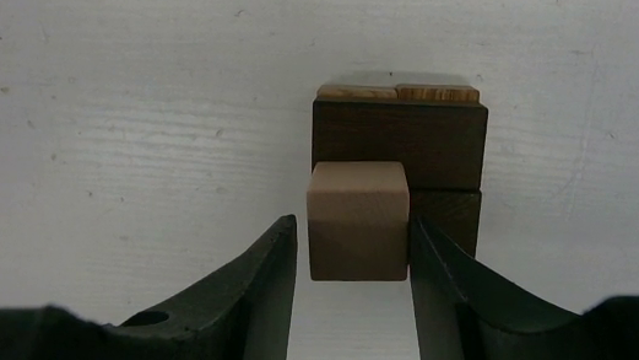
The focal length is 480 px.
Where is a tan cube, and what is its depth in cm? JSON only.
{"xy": [357, 221], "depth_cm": 14.4}
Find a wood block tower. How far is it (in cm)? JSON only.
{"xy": [400, 141], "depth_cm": 16.3}
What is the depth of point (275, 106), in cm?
19.0
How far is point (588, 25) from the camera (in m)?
0.180
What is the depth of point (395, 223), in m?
0.145
